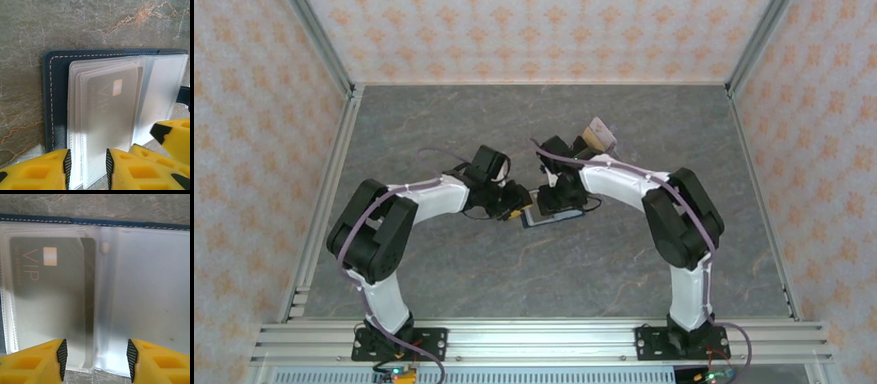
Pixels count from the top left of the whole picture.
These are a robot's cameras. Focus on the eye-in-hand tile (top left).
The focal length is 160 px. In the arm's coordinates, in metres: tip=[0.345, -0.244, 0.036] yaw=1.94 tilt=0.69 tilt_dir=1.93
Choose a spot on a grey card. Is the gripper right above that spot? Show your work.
Grey card: at (114, 108)
Spot straight below the gripper: (74, 143)
Gap right in the image ≈ 0.035 m
Gap up in the image ≈ 0.013 m
Image right, in the arm's axes = (cos(yaw), sin(yaw)) = (cos(1.94), sin(1.94)) = (-0.361, 0.933)
Image up, in the arm's axes = (-sin(yaw), cos(yaw)) = (-0.933, -0.361)
Move = gap right × image right + gap up × image up = 0.035 × (-0.361, 0.933) + 0.013 × (-0.933, -0.361) = (-0.025, 0.028) m
Target = tip + move = (0.345, -0.244) + (-0.025, 0.028) = (0.320, -0.216) m
Length of the move = √((-0.025)² + 0.028²) = 0.038 m
Lined up (within 0.02 m)? 0.038 ≥ 0.02, so no
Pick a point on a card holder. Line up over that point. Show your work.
Card holder: at (48, 101)
Spot straight below the gripper: (74, 143)
Gap right in the image ≈ -0.012 m
Gap up in the image ≈ 0.033 m
Image right, in the arm's axes = (cos(yaw), sin(yaw)) = (cos(1.94), sin(1.94)) = (-0.361, 0.933)
Image up, in the arm's axes = (-sin(yaw), cos(yaw)) = (-0.933, -0.361)
Move = gap right × image right + gap up × image up = -0.012 × (-0.361, 0.933) + 0.033 × (-0.933, -0.361) = (-0.026, -0.023) m
Target = tip + move = (0.345, -0.244) + (-0.026, -0.023) = (0.319, -0.267) m
Length of the move = √((-0.026)² + (-0.023)²) = 0.035 m
Lined up before moving (within 0.02 m)? 0.035 ≥ 0.02, so no
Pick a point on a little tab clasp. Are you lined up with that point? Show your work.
Little tab clasp: at (187, 97)
Spot straight below the gripper: (74, 143)
Gap right in the image ≈ 0.142 m
Gap up in the image ≈ -0.008 m, after correcting for the viewing angle (in raw pixels, the point is above the landing spot)
Image right, in the arm's axes = (cos(yaw), sin(yaw)) = (cos(1.94), sin(1.94)) = (-0.361, 0.933)
Image up, in the arm's axes = (-sin(yaw), cos(yaw)) = (-0.933, -0.361)
Move = gap right × image right + gap up × image up = 0.142 × (-0.361, 0.933) + (-0.008) × (-0.933, -0.361) = (-0.044, 0.135) m
Target = tip + move = (0.345, -0.244) + (-0.044, 0.135) = (0.301, -0.109) m
Length of the move = √((-0.044)² + 0.135²) = 0.142 m
Lined up (within 0.02 m)? 0.142 ≥ 0.02, so no
